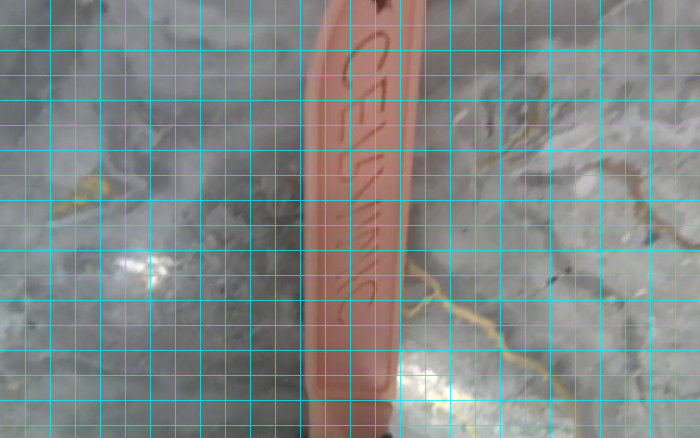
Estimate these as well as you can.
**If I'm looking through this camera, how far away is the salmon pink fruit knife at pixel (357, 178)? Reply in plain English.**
It's 8 cm away.

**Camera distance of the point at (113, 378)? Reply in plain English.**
8 cm.

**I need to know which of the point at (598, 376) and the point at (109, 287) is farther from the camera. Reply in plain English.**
That's the point at (598, 376).

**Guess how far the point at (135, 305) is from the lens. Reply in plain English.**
It's roughly 8 cm from the lens.

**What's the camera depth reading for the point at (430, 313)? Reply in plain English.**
Depth: 9 cm.

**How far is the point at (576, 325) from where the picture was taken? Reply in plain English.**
The camera is 10 cm from the point at (576, 325).

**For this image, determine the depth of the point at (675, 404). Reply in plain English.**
11 cm.

